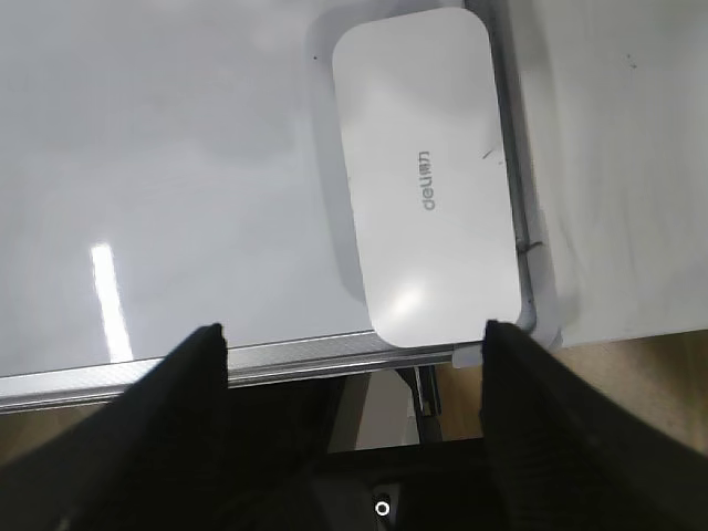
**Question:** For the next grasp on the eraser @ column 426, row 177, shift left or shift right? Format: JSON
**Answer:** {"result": "right"}

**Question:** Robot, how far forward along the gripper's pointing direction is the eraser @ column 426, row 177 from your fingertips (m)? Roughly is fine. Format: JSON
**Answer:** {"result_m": 0.10}

